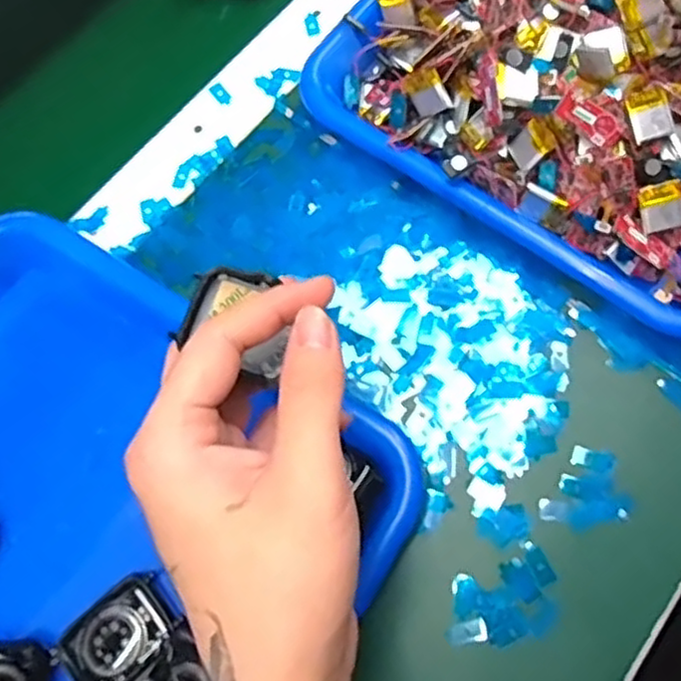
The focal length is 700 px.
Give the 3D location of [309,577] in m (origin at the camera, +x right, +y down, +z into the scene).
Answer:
(-0.007, 0.067, 0.215)

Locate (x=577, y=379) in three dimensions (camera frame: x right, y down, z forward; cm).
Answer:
(11.2, 1.8, 31.9)

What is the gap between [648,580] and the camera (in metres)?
0.29

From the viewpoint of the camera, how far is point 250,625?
0.21 metres

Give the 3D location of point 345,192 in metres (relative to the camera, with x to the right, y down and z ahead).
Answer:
(0.004, -0.079, 0.363)

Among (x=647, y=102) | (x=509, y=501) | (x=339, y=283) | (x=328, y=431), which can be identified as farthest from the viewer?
(x=339, y=283)

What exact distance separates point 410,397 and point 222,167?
0.16m

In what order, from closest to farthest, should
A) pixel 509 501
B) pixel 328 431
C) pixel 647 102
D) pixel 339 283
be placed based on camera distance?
pixel 328 431
pixel 647 102
pixel 509 501
pixel 339 283

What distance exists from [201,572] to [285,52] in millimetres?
289

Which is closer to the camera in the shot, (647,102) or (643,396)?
(647,102)

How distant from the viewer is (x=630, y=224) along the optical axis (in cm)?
29.9

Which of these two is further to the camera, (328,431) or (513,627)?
(513,627)

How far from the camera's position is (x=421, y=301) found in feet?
1.12

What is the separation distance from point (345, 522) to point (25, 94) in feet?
1.97

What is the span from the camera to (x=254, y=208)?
0.37 metres

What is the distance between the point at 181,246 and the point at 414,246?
120 mm

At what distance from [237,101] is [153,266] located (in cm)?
10.3

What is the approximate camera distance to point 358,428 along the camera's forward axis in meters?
0.31

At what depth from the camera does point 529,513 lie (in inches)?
12.17

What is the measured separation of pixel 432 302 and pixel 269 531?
0.16 meters

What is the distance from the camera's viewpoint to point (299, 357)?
237 mm

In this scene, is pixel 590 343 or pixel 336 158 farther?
pixel 336 158

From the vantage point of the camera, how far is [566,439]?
12.34 inches
